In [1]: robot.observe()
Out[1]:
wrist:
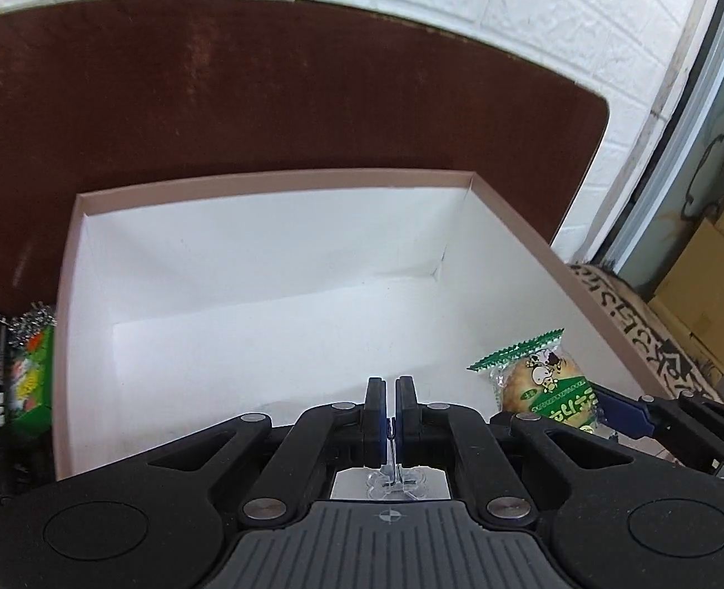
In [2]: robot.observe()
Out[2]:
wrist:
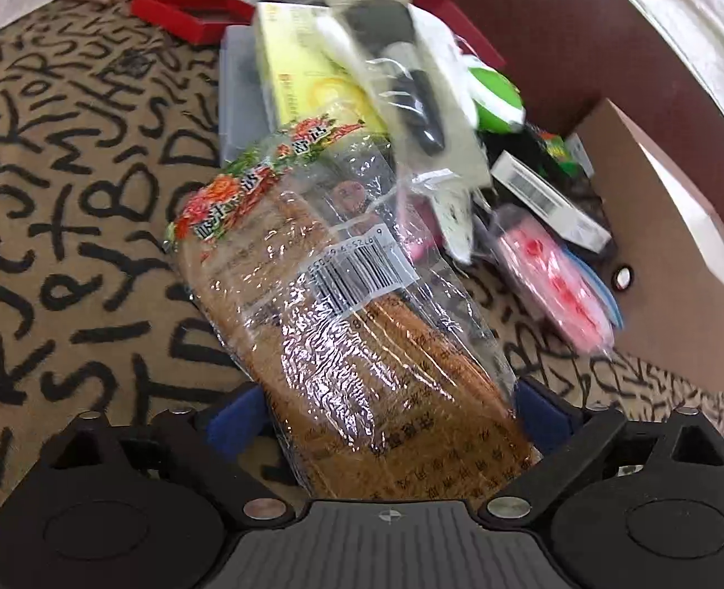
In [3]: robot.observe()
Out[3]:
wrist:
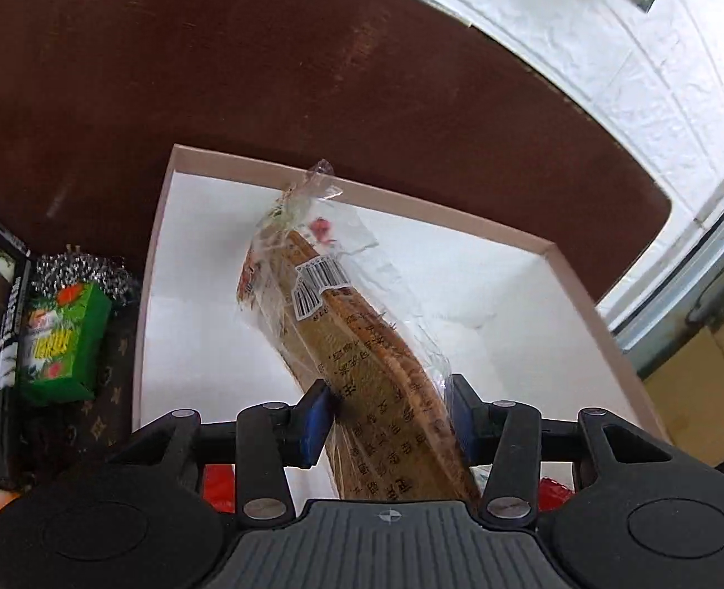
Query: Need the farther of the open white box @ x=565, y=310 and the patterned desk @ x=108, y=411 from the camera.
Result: The open white box
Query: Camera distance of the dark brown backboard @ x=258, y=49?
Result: 17.3 cm
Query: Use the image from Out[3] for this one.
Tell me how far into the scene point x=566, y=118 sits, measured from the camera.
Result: 25.0 cm
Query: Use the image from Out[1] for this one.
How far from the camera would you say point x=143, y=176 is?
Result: 22.5 cm
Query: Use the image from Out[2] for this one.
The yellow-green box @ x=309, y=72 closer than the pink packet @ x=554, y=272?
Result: Yep
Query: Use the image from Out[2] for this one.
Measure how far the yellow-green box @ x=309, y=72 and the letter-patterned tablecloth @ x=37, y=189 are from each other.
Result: 15.5 cm
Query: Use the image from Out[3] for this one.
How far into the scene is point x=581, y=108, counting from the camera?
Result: 24.8 cm
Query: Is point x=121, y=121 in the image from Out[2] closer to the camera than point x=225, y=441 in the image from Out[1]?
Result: Nope
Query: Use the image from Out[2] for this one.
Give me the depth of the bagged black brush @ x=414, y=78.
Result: 19.0 cm
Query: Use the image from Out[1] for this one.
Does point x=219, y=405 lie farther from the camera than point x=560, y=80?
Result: Nope
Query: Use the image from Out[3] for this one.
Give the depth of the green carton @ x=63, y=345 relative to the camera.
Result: 16.0 cm
